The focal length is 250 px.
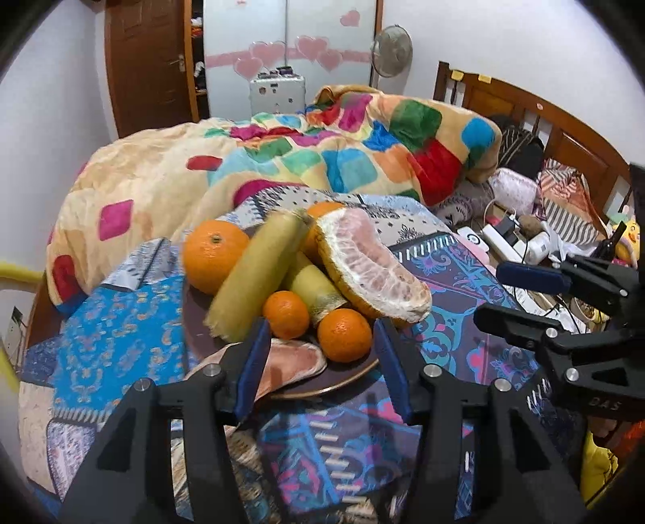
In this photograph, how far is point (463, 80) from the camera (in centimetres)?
100.4

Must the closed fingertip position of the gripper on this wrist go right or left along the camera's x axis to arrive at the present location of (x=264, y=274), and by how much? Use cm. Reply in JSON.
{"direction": "left", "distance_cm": 4.0}

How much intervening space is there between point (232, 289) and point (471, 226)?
0.69 m

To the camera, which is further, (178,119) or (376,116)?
(178,119)

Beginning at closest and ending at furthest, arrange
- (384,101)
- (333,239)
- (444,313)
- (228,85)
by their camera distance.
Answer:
1. (333,239)
2. (444,313)
3. (384,101)
4. (228,85)

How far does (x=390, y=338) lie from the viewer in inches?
3.92

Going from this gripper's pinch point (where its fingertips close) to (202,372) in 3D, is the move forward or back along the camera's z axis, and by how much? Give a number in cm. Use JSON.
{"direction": "back", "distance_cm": 5.8}

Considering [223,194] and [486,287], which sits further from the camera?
[223,194]

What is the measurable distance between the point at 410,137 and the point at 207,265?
63.0 centimetres

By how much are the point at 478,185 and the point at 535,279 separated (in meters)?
0.65

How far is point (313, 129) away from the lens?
2.776ft

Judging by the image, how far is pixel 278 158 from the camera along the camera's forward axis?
519mm

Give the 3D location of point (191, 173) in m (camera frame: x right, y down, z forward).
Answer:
(-0.271, -0.177, 0.437)

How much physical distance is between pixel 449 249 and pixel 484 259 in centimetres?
29.5

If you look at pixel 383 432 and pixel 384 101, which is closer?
pixel 383 432

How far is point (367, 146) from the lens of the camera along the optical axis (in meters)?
0.59

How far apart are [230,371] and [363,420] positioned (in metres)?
0.11

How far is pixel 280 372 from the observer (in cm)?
14.2

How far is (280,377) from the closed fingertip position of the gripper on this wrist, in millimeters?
48

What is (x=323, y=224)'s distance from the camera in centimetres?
20.3

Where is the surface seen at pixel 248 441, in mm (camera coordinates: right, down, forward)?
(-51, 125, 130)

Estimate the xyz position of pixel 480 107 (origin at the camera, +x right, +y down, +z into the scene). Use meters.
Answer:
(0.892, -0.869, 0.996)

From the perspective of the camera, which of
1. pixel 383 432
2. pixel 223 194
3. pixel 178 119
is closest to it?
pixel 383 432

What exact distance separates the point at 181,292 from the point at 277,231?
0.427 ft

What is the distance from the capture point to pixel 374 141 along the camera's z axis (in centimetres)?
65.3

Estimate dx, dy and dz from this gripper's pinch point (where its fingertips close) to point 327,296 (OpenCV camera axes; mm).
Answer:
(3, -8, 47)

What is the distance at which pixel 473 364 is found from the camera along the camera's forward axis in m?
0.17
